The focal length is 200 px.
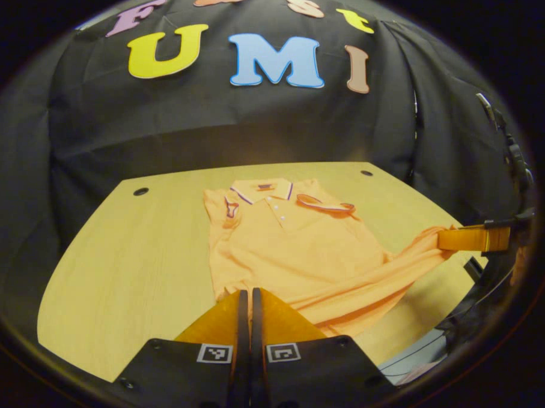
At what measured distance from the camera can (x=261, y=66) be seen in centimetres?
59.4

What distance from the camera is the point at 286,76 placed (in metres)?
0.626

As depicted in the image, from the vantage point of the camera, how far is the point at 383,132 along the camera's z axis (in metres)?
0.745

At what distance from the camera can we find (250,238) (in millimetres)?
366

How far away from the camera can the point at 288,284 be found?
0.894 feet

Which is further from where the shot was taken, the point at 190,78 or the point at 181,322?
the point at 190,78

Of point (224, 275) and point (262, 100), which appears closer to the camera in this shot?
point (224, 275)

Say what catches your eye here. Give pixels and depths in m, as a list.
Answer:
- orange shirt (297,252): 0.336 m
- wooden table (134,271): 0.263 m

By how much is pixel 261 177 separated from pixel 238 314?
0.589 m

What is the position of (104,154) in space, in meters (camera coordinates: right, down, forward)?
(-0.729, -0.263, 0.584)

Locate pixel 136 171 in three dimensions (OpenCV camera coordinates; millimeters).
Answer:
(-585, -166, 672)

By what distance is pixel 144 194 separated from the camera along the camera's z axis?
1.741 ft

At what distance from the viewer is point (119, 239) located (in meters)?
0.334

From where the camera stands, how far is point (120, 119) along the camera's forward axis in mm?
545

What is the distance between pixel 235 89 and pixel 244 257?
70.4 centimetres

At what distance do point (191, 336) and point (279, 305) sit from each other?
0.206ft

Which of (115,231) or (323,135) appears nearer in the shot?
(115,231)

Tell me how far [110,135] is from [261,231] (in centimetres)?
79.3
